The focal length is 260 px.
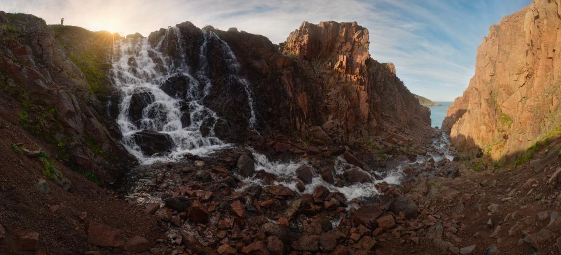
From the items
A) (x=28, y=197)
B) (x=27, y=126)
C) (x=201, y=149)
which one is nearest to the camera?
(x=28, y=197)

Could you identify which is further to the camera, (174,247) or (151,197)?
(151,197)

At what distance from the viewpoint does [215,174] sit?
17969 millimetres

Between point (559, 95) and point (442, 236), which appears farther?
point (559, 95)

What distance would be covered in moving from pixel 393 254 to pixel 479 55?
121 ft

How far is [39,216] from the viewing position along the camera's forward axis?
8047 mm

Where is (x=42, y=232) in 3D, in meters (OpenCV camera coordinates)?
(-6.84, 3.02, 7.60)

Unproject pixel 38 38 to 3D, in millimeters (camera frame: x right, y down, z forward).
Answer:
(-18097, -6627, 19766)

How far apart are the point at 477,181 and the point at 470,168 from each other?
574 cm

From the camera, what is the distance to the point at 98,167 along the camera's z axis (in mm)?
14891

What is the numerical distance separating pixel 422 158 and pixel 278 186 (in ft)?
59.5

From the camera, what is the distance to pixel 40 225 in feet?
25.5

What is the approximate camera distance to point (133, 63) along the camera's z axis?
96.4 feet

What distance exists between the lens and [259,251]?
1097 centimetres

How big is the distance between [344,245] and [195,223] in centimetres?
701

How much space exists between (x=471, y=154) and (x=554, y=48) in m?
11.0

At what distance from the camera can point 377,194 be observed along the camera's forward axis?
18.5m

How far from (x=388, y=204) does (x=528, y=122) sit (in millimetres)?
10308

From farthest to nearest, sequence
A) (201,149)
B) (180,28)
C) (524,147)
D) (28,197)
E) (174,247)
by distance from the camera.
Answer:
(180,28)
(201,149)
(524,147)
(174,247)
(28,197)

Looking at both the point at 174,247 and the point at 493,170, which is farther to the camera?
the point at 493,170

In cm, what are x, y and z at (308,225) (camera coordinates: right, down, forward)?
(146, 516, 1387)

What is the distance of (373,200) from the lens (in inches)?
695

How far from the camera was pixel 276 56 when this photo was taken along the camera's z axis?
108ft
